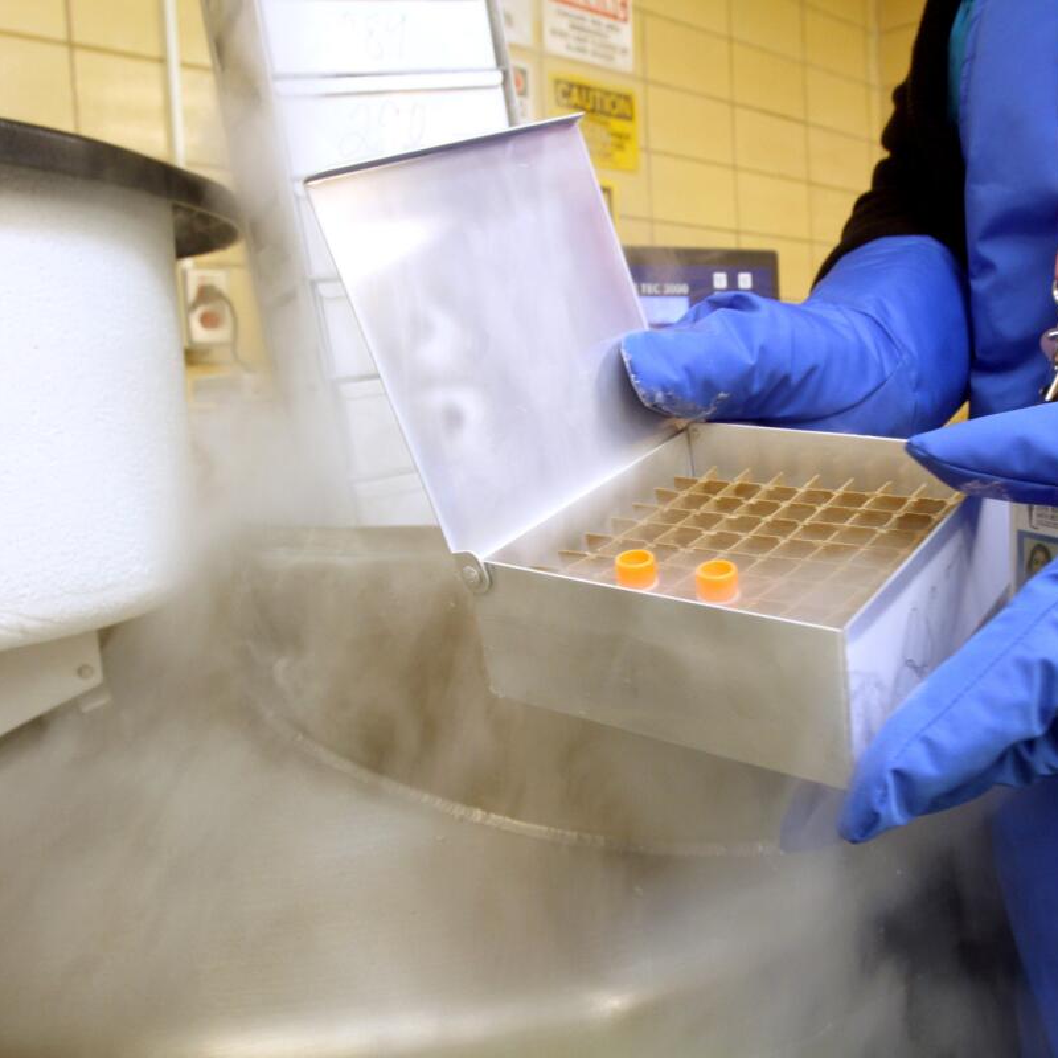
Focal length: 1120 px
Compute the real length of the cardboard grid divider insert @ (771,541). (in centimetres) I'd say 11.9 centimetres.
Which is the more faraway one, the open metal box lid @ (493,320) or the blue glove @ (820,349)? Farther: the blue glove
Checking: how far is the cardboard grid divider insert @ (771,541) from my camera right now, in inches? Around 13.0 inches.
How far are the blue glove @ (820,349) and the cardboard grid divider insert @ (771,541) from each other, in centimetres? 10.9 centimetres or so.
